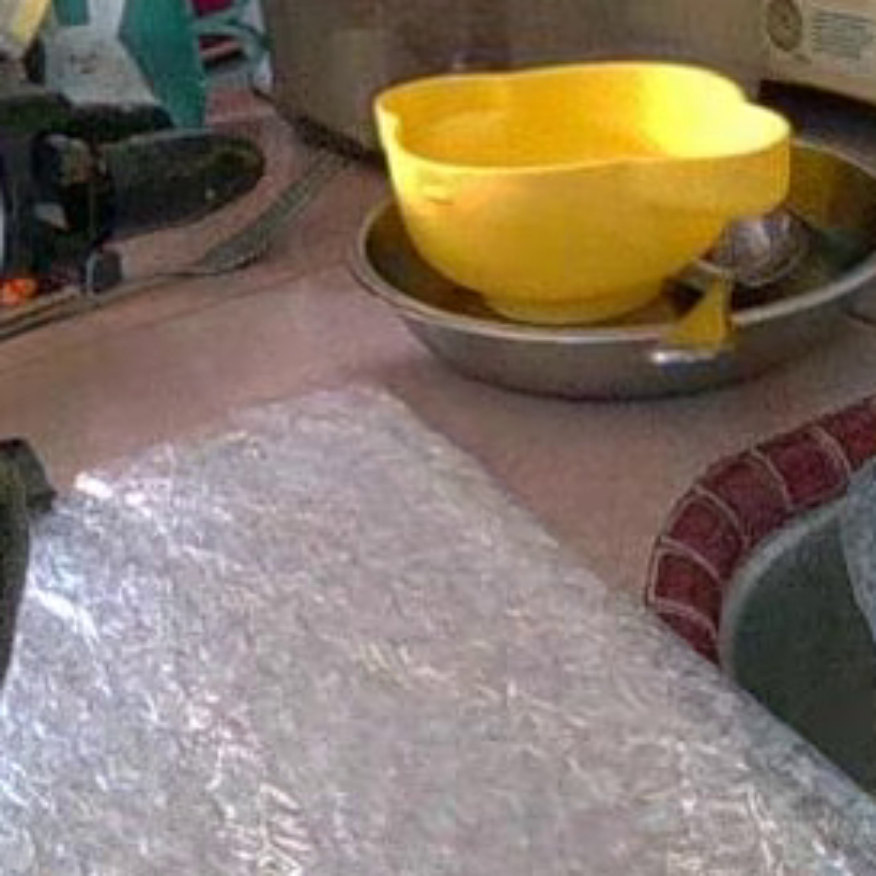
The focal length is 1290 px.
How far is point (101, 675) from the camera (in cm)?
26.2
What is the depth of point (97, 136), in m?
0.379
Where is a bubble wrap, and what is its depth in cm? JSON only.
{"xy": [383, 874], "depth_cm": 20.4}
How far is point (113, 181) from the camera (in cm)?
37.1
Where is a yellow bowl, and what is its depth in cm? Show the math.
Pixel: (556, 190)
Opposite edges: (400, 208), (787, 176)
Size in pixels = √((787 - 400)² + (208 - 176)²) = 388 px
Real size ≈ 11.1 cm
Distance = focal length × real size / size in pixels = 1290 × 11.1 / 388 = 36.9 cm
